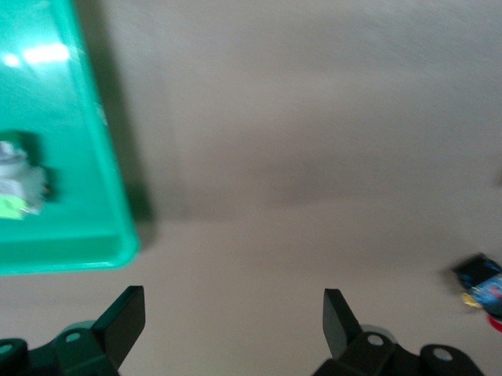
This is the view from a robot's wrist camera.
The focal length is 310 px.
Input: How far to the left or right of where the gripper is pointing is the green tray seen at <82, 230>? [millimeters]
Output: Left 144 millimeters.
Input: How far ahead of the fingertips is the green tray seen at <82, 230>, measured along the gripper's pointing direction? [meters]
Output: 0.110 meters.
